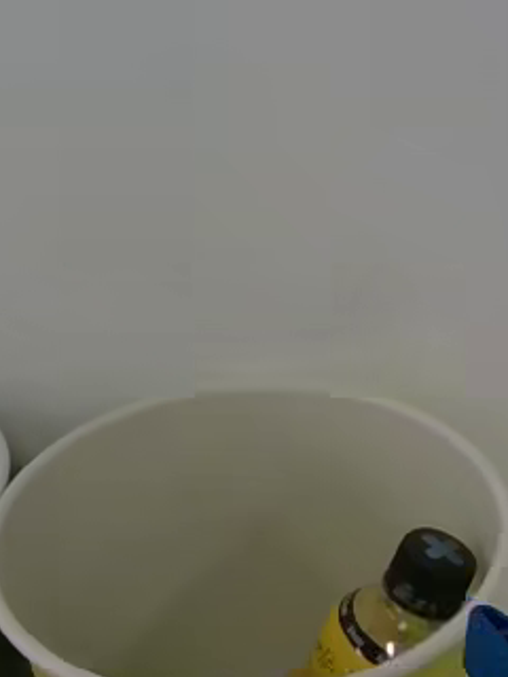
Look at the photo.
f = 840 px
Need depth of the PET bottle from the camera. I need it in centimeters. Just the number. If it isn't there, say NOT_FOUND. 30
